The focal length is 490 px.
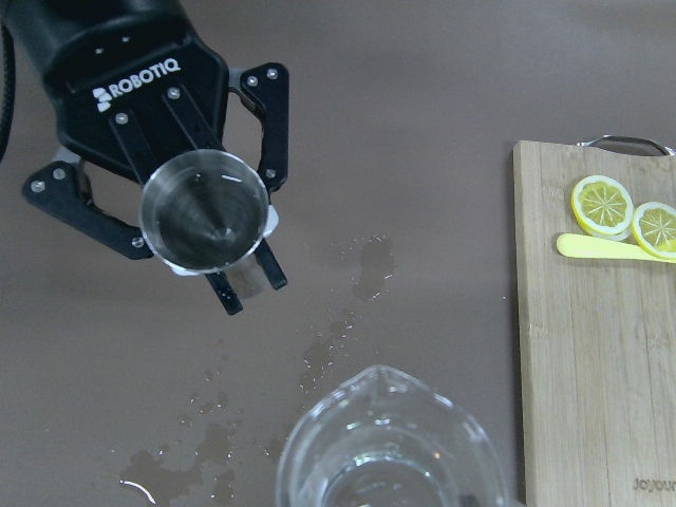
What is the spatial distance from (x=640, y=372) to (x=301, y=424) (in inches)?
11.70

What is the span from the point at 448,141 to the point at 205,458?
365mm

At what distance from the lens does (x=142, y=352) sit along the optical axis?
0.41 m

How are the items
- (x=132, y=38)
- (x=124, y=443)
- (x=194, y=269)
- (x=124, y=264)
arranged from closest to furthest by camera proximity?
(x=194, y=269) → (x=132, y=38) → (x=124, y=443) → (x=124, y=264)

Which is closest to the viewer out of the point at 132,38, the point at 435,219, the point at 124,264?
the point at 132,38

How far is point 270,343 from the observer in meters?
0.42

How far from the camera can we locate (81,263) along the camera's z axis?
42.6cm

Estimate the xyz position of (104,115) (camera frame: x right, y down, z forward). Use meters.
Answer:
(-0.106, -0.061, 0.219)

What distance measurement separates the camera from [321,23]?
20.20 inches

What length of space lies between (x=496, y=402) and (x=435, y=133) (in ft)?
0.86

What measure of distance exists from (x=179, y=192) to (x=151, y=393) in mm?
269

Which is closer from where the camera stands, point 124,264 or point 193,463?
point 193,463

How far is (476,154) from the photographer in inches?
19.20

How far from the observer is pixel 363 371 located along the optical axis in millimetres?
422

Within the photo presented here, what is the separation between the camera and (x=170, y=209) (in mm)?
192

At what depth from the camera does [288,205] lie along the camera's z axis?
0.46 meters

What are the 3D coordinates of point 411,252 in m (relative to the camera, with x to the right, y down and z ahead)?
(0.067, 0.001, 0.455)

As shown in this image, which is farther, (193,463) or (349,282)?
(349,282)

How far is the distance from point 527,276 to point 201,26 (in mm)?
405

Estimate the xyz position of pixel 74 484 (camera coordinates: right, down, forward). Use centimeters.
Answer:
(-20.7, 18.2, 38.0)

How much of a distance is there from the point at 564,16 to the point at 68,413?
0.63 m

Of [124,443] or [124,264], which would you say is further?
[124,264]

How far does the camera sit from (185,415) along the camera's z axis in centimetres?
40.1
